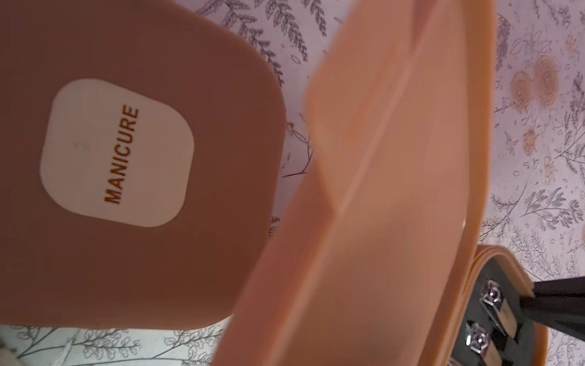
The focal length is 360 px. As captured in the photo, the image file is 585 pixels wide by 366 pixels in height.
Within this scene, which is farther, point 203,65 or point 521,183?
point 521,183

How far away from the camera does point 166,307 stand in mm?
130

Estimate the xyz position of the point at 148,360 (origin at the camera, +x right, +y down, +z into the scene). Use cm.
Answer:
(-5.8, 6.9, 15.3)

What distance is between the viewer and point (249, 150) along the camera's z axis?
5.91 inches

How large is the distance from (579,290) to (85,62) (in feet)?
0.67

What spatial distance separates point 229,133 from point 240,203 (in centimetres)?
2.5

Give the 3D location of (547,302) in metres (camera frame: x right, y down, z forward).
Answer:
(0.119, 0.051, 0.143)

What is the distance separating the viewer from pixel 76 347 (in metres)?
0.14

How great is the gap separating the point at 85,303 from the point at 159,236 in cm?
2.8

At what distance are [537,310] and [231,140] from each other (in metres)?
0.15

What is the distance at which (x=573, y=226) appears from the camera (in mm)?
300

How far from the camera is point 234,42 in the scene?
0.15 m

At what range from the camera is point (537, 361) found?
15.4 cm

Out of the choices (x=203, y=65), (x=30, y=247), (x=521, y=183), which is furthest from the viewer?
(x=521, y=183)

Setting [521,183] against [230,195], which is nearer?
[230,195]

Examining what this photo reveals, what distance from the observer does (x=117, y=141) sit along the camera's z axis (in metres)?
0.13

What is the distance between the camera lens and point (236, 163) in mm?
147

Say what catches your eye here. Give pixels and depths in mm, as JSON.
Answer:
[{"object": "closed brown case", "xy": [78, 135], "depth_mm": 127}]
